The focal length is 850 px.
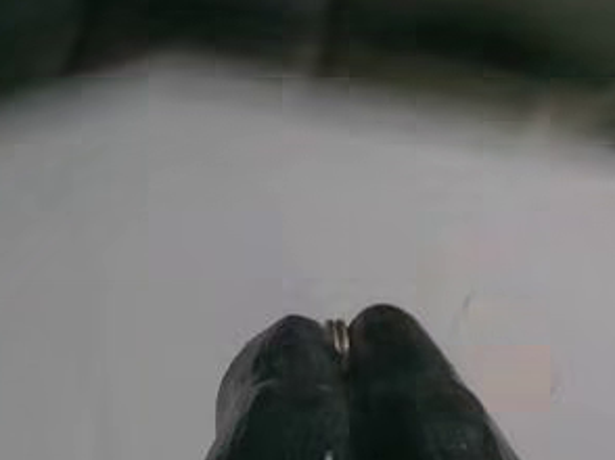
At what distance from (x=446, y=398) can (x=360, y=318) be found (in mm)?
27

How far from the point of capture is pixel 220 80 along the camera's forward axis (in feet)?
3.14

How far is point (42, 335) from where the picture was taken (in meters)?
0.33

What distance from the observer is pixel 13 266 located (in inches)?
14.92

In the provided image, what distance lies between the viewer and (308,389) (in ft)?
0.24

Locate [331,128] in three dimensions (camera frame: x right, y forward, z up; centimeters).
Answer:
(2.4, 90.7, 10.5)

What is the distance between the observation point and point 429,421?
0.07 meters

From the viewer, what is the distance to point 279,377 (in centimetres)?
7.6

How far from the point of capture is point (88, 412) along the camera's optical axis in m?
0.29

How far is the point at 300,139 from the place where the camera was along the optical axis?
0.87m

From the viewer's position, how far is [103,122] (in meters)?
0.84

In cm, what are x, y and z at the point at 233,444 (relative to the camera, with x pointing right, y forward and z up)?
(-0.6, 6.9, -1.8)

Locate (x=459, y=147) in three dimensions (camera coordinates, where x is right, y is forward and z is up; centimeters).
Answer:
(15.8, 90.9, 8.6)
